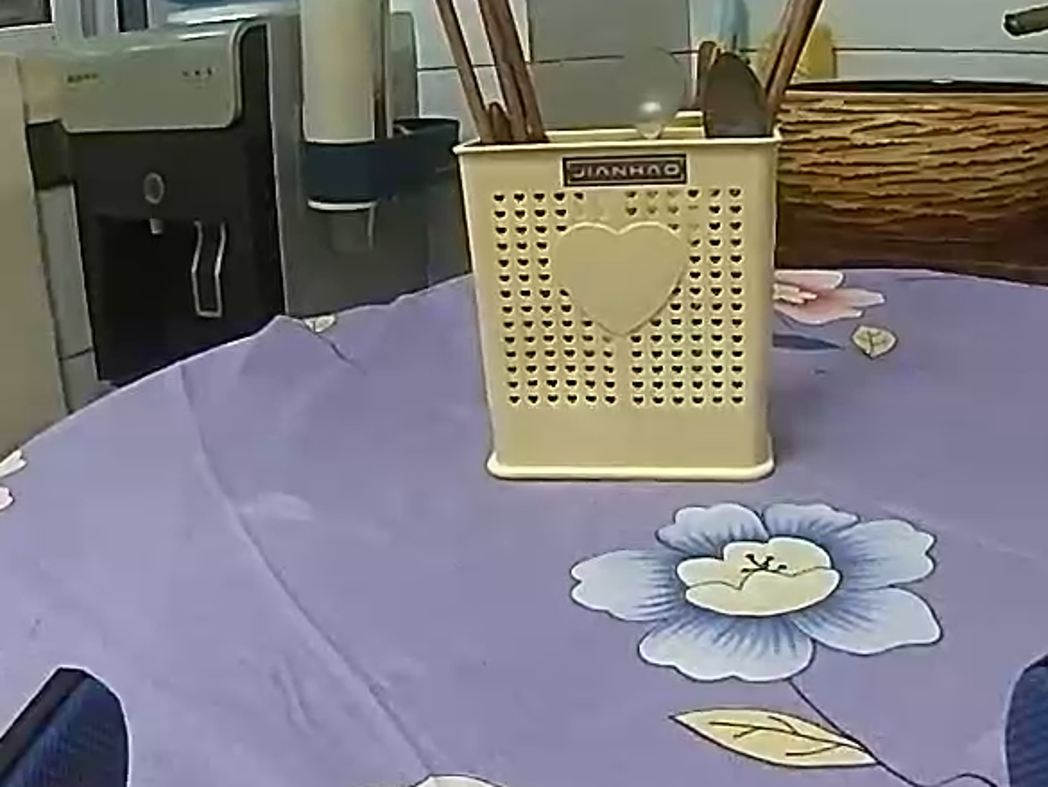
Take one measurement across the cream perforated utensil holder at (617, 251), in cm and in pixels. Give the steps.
Real size ≈ 13.0 cm
Edge pixels: (477, 303), (769, 305)
Size in pixels = √((769 - 477)² + (305 - 303)²) = 292 px
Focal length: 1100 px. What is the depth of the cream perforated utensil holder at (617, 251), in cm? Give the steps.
Distance = focal length × real size / size in pixels = 1100 × 13.0 / 292 = 49.0 cm
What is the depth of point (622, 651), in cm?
36.2
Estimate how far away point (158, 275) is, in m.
1.208
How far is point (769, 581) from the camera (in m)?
0.402
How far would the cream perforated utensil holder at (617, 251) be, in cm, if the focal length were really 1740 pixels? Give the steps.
Distance = focal length × real size / size in pixels = 1740 × 13.0 / 292 = 77.5 cm
